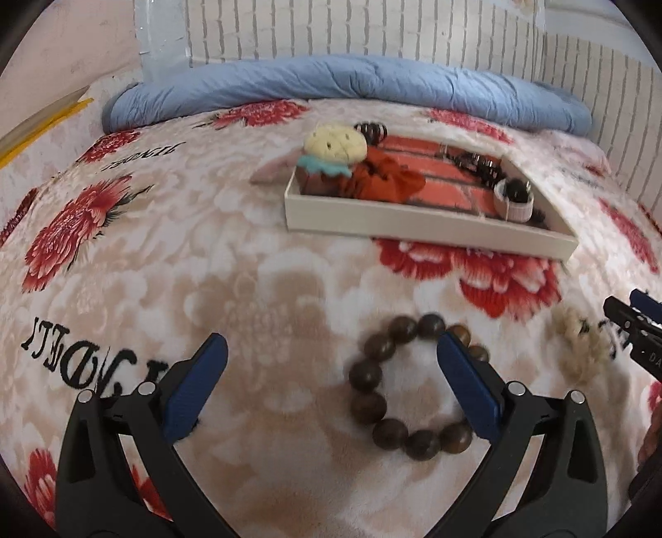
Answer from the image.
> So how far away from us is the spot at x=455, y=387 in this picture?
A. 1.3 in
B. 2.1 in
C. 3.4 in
C. 3.4 in
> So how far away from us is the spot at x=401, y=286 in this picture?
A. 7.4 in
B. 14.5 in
A. 7.4 in
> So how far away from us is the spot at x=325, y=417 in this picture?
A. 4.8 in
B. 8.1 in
A. 4.8 in
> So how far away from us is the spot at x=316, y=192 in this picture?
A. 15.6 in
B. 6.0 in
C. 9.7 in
C. 9.7 in
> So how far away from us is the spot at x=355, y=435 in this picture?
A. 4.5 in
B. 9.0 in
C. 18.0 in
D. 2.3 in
A. 4.5 in
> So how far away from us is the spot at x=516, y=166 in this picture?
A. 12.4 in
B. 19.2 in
A. 12.4 in
